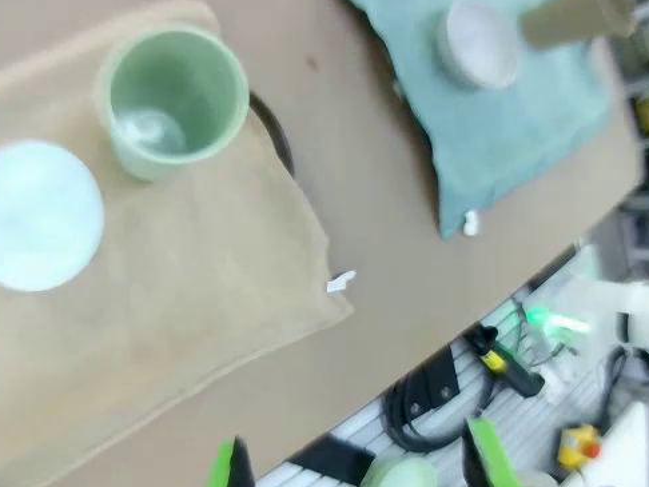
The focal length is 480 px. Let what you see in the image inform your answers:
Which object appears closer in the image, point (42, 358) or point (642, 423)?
point (42, 358)

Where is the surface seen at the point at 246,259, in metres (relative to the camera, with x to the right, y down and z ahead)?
(-0.075, 0.015, 0.460)

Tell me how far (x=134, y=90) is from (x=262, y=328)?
259 mm

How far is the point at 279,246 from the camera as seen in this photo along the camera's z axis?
0.48 m

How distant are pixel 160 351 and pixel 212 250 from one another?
0.11m

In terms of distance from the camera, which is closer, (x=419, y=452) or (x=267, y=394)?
(x=267, y=394)

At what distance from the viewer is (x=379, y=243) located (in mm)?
576

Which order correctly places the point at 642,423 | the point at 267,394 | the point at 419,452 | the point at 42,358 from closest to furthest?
the point at 42,358 → the point at 267,394 → the point at 419,452 → the point at 642,423

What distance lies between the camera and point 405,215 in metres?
0.60

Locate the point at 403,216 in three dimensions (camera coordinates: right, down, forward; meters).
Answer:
(0.099, -0.034, 0.597)

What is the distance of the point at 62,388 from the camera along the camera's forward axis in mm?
365

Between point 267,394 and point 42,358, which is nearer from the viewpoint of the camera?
point 42,358

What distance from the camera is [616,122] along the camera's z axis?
28.88 inches

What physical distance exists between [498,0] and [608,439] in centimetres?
100.4

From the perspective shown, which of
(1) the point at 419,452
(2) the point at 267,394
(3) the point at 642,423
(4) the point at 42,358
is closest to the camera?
(4) the point at 42,358

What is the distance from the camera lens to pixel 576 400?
1.00 m

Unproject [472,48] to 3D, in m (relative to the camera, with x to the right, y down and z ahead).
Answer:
(0.175, -0.233, 0.528)

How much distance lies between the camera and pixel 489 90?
1.869 ft

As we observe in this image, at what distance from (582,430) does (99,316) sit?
1.04 meters

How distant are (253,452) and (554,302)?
68.5 cm

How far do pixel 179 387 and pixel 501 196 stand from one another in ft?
1.58

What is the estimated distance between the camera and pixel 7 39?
13.52 inches

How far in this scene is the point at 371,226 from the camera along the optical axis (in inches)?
22.41
